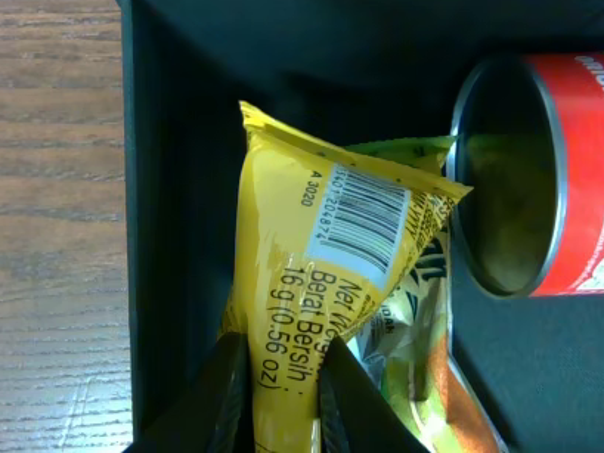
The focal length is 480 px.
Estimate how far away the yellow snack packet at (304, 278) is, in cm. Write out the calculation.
Actual span ≈ 5.6 cm
Endpoints: (253, 415), (353, 152)
Apparent span = √((353 - 253)² + (415 - 152)²) = 281 px
Distance = focal length × actual span / apparent span = 480 × 5.6 / 281 = 9.6 cm
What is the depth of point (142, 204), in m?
0.096
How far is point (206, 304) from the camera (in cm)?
15.7
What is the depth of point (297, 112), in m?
0.171
